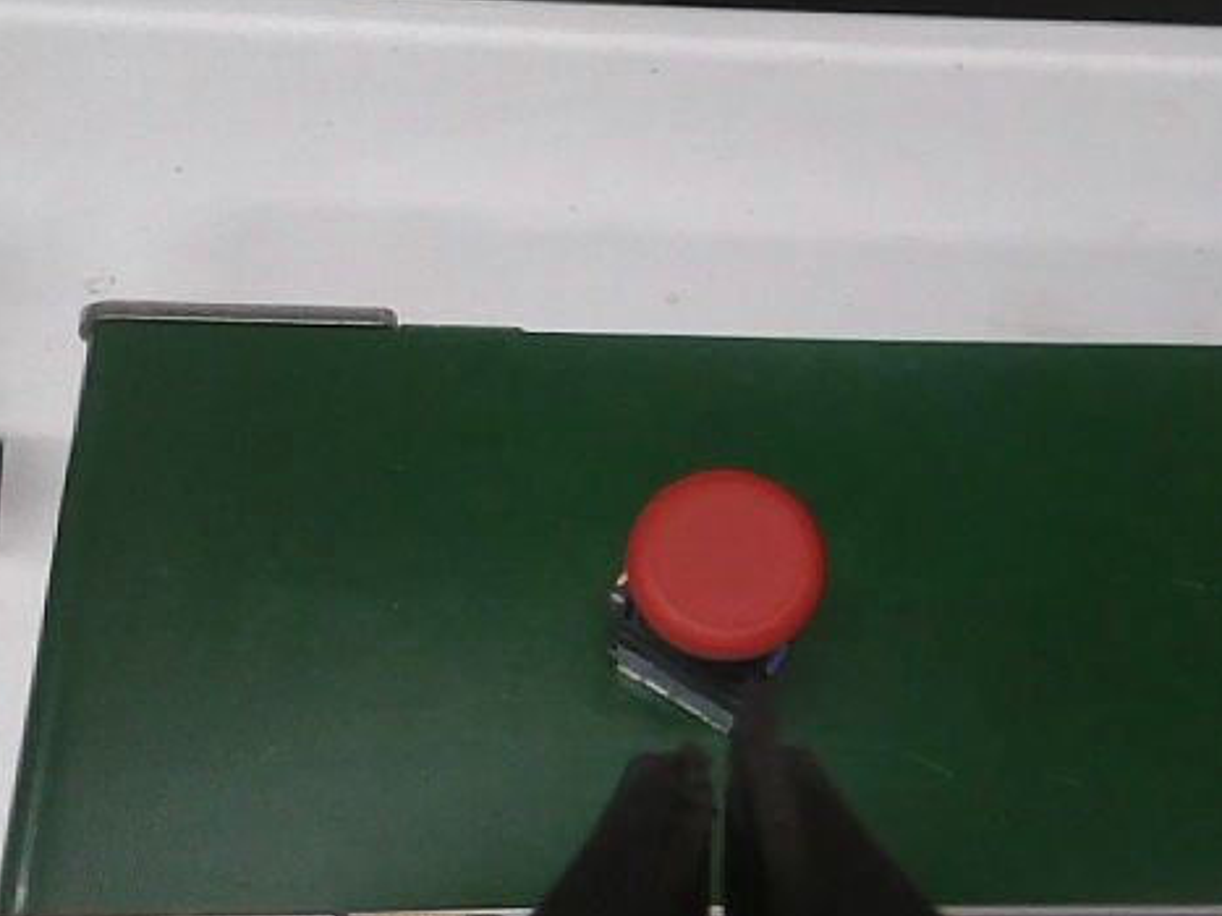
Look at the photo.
teleop here, will the red button fit between the pads at 8 centimetres open? Reply YES or NO.
YES
